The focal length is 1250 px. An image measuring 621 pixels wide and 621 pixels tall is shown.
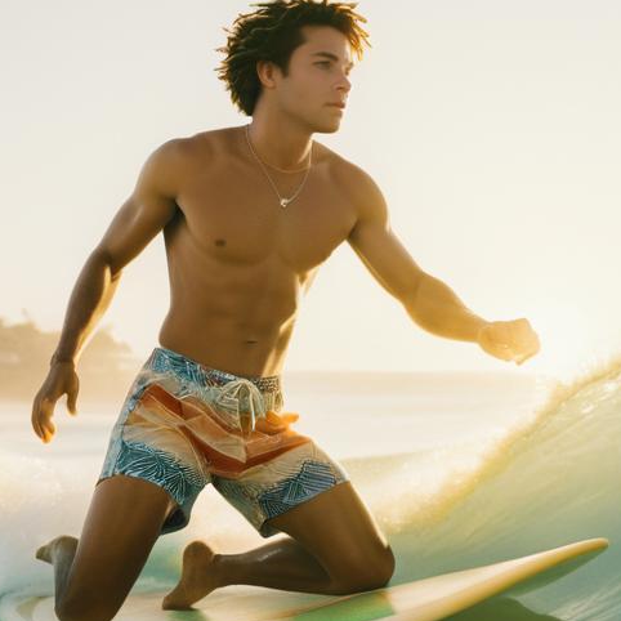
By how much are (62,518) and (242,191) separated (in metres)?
2.51

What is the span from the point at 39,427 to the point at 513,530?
218 centimetres

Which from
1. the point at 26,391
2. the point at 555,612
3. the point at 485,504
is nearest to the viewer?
the point at 555,612

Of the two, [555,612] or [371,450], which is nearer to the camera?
[555,612]

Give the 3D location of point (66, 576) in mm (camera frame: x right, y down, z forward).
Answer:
(-819, 896, 4209)

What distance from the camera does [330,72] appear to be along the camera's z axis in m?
4.20

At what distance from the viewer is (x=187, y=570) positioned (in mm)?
4503

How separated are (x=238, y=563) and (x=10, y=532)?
1895mm

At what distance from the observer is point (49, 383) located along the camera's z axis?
4.16 m

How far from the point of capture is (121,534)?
398 centimetres

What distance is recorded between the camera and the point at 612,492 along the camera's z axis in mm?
5056

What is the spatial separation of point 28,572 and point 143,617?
5.10 ft

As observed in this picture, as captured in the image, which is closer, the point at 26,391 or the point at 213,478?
the point at 213,478

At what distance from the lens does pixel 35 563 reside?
5.77m

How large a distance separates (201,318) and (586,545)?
1.48 meters

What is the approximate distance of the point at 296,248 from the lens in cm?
426

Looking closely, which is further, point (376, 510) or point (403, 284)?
point (376, 510)

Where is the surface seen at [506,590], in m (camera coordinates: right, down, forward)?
(0.61, 0.87, 3.79)

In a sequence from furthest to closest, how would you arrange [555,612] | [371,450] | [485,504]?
[371,450], [485,504], [555,612]

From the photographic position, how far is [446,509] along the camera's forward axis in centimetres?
581

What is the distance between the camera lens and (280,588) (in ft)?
14.2

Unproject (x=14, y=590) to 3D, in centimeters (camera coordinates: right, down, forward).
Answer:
(-130, 123, 551)

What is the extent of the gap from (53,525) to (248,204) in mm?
2498
